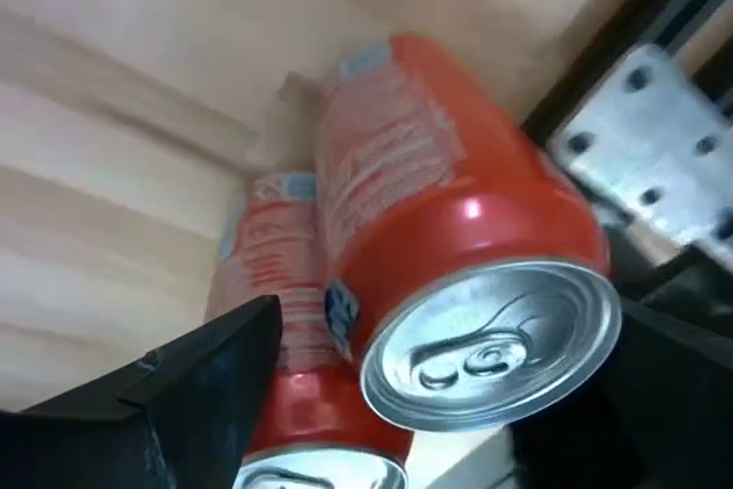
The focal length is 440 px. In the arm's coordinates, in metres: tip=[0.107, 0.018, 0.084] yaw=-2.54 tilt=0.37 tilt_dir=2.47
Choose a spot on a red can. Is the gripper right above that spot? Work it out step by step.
Red can: at (475, 318)
Spot straight below the gripper: (445, 319)
Offset right in the image ≈ 0.003 m
Offset up in the image ≈ 0.016 m
Image right, in the arm's axes = (cos(yaw), sin(yaw)) = (cos(-2.54), sin(-2.54)) = (-0.824, -0.566)
Image up, in the arm's axes = (-sin(yaw), cos(yaw)) = (0.566, -0.824)
Move = offset right * image right + offset up * image up = 0.003 * (-0.824, -0.566) + 0.016 * (0.566, -0.824) = (0.007, -0.015) m
Target = tip + move = (0.107, 0.018) + (0.007, -0.015) = (0.114, 0.003) m
Length of the move = sqrt(0.007^2 + (-0.015)^2) = 0.017 m
Lined up (within 0.02 m)? 0.017 < 0.02, so yes
